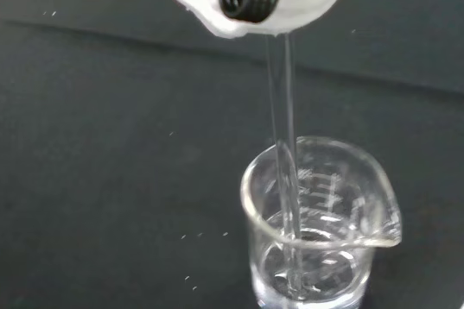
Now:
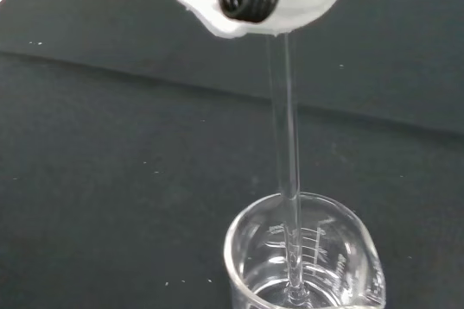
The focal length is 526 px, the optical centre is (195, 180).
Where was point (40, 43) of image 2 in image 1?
[54, 13]
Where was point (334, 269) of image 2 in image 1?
[349, 216]
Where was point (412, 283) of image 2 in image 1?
[424, 234]
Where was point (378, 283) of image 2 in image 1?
[394, 222]
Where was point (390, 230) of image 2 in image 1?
[403, 184]
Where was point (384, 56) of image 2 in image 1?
[395, 21]
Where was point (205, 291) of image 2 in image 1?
[220, 243]
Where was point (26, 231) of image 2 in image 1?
[44, 190]
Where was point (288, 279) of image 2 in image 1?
[302, 227]
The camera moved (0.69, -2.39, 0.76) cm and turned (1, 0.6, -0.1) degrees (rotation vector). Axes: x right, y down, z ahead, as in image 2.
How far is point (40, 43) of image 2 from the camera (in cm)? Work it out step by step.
Match in image 1: (54, 13)
Lens distortion: small
Corrected for the turn = (54, 13) rotated by (-1, -0.6, 0.1) degrees = (49, 22)
Parallax in y = 22 - 43 = -21 px
Pixels from centre = 22 - 180 = -158 px
Depth = (focal length · move down - pixels from centre · move ahead) / parallax = (526 · (-2.39) - (-158) · 0.76) / (-21) = (-1257.14 - (-120.08)) / (-21) = -1137.06 / (-21) = 54.1 cm
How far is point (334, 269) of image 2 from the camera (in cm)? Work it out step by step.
Match in image 1: (349, 216)
Lens distortion: small
Corrected for the turn = (349, 216) rotated by (-1, -0.6, 0.1) degrees = (343, 225)
Parallax in y = 225 - 269 = -44 px
Pixels from centre = 225 - 180 = 45 px
Depth = (focal length · move down - pixels from centre · move ahead) / parallax = (526 · (-2.39) - 45 · 0.76) / (-44) = (-1257.14 - 34.2) / (-44) = -1291.34 / (-44) = 29.3 cm
